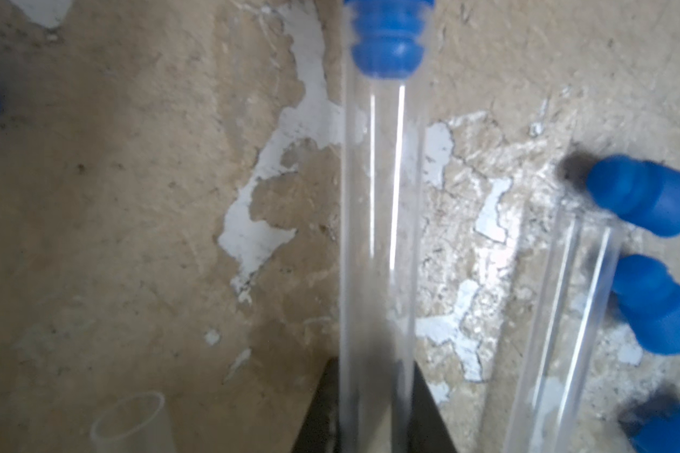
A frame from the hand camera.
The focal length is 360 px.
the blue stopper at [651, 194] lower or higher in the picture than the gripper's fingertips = higher
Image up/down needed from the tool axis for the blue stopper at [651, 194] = up
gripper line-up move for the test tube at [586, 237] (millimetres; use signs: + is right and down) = [59, -29]
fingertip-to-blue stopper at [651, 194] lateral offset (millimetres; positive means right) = 67
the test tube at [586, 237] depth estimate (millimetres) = 100
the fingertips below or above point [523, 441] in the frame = above
